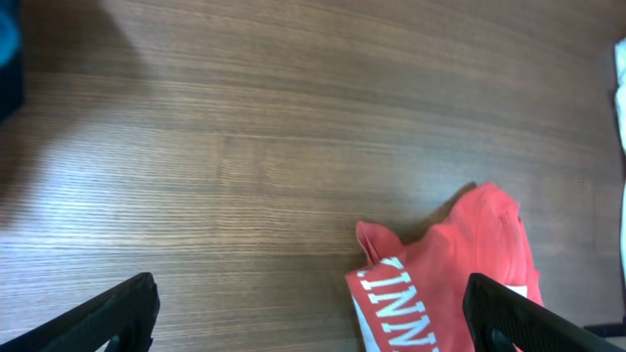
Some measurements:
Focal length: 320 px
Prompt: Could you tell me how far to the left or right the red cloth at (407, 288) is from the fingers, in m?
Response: Right: 0.081 m

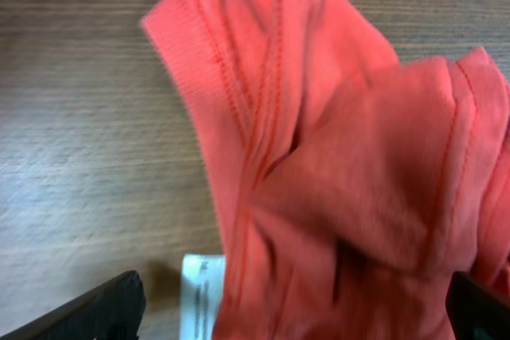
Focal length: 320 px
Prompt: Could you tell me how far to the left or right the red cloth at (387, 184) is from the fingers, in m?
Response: Right: 0.028 m

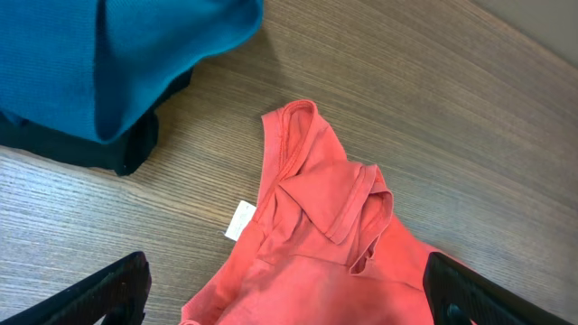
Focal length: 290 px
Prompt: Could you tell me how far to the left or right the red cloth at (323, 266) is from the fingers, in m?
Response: Right: 0.028 m

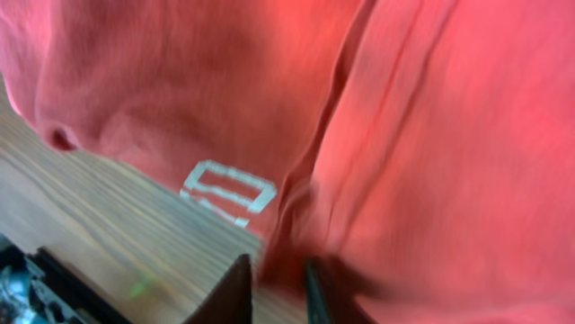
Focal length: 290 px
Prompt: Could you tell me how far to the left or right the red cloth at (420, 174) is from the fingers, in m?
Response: Right: 0.046 m

